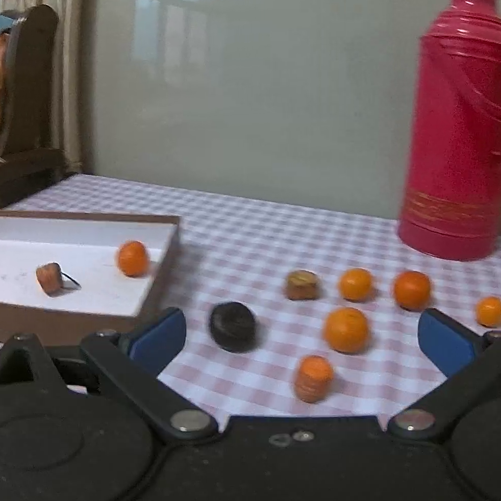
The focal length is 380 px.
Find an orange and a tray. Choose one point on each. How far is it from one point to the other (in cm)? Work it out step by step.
Orange: pixel (345, 332), depth ~ 29.0 cm
Tray: pixel (11, 295), depth ~ 31.0 cm
Difference across the image ~ 34.3 cm
Depth difference = 31.0 - 29.0 = 2.0 cm
Straight-line distance = sqrt(difference across the image**2 + depth difference**2) = sqrt(34.3**2 + 2.0**2) = 34.4 cm
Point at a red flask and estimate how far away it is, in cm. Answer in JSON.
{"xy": [476, 97], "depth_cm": 36.0}
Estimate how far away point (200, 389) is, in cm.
25.0
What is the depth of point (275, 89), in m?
0.624
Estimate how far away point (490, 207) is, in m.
0.458
